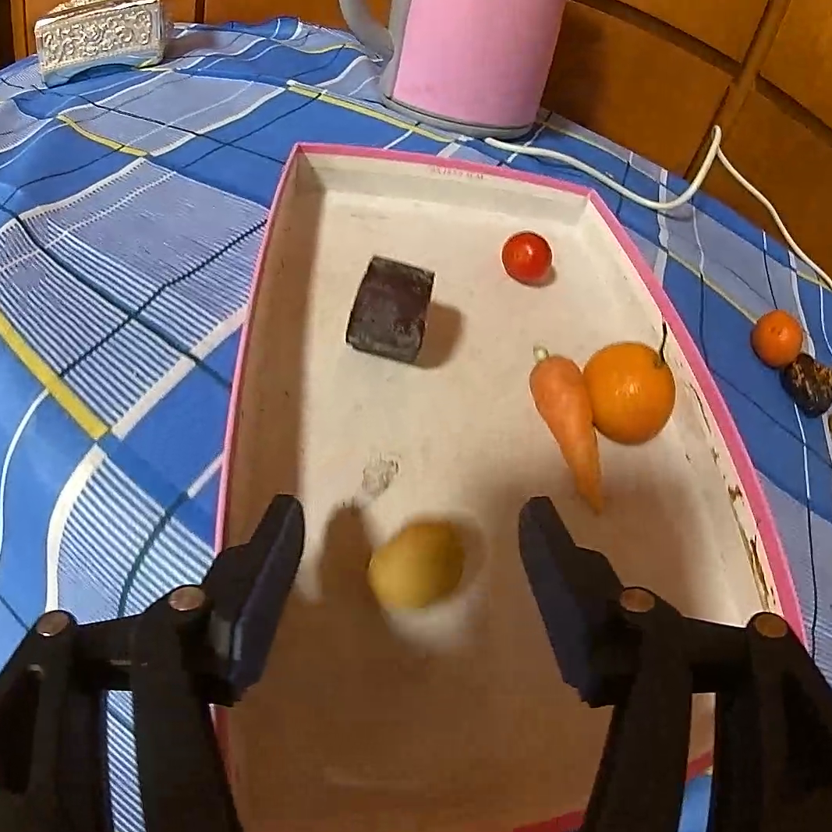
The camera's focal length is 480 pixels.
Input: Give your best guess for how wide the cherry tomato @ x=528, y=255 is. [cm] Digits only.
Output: 2.5
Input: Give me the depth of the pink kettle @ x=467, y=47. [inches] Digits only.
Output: 11.7
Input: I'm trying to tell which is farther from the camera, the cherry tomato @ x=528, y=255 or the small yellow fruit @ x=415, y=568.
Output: cherry tomato
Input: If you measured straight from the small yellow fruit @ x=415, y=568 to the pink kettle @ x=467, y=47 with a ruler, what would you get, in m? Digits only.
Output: 0.350
